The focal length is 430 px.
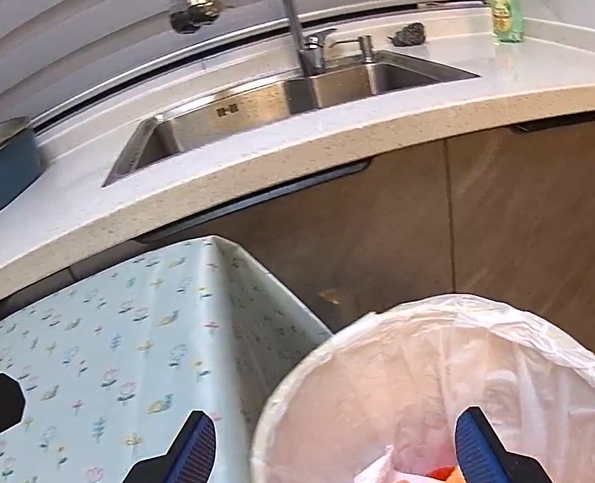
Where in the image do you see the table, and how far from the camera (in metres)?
(166, 330), 0.357 metres

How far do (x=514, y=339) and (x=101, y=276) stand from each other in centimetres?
44.9

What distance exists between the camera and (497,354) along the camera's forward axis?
0.31m

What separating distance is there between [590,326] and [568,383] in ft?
2.38

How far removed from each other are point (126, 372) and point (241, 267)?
0.21 m

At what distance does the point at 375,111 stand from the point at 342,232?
162 millimetres

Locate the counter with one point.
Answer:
[402,121]

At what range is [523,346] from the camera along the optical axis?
0.946ft

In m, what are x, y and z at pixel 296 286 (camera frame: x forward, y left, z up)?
(0.587, 0.001, -0.061)

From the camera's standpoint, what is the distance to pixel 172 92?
942 mm

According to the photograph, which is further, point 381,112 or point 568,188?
point 568,188

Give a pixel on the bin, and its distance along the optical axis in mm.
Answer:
(444, 399), 359 mm

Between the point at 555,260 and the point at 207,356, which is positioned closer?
the point at 207,356

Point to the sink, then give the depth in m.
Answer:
(277, 101), 0.923 m

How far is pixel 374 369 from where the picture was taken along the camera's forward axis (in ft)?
1.13

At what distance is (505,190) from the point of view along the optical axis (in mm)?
576

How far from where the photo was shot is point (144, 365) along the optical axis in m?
0.33

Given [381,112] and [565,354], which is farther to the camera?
[381,112]

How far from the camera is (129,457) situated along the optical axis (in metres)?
0.25

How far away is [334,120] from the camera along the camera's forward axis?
0.51m

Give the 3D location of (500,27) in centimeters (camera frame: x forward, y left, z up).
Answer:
(83.5, -44.9, 51.8)
